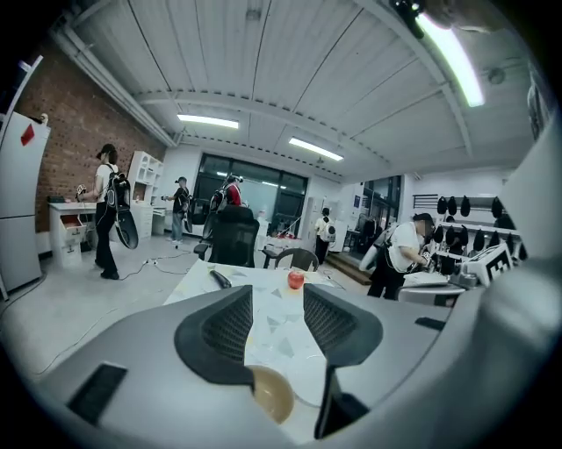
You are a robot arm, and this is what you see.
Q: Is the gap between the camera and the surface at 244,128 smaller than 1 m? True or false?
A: False.
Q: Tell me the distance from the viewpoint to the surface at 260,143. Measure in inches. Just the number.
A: 129
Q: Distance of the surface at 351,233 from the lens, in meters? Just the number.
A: 4.68
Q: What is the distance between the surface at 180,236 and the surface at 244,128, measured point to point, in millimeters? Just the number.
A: 2922
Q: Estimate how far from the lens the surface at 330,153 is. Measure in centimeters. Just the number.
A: 243
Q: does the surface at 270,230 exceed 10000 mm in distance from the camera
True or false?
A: False.
